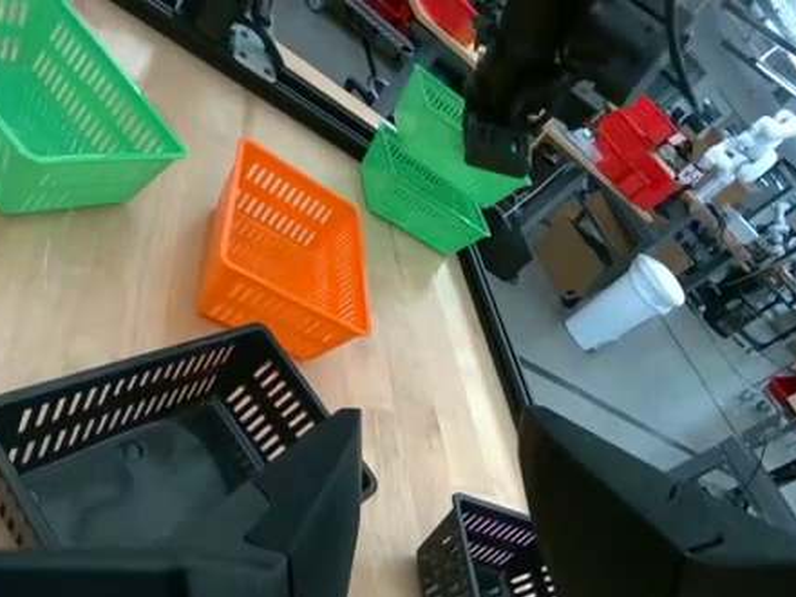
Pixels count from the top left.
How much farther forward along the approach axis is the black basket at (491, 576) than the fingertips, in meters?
0.223 meters along the approach axis.
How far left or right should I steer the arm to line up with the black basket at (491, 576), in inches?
Roughly 2.5 inches right for the black basket at (491, 576).
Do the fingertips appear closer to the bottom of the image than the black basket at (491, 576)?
No.
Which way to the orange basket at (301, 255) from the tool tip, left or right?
From what I can see, left.
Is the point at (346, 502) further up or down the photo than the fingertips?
In the photo, the point at (346, 502) appears further down.
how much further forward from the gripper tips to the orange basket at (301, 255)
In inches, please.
Looks like 15.0 inches.
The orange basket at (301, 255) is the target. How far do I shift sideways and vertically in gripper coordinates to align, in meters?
To center the orange basket at (301, 255) on the tool axis, the gripper moves 0.078 meters left and 0.058 meters down.
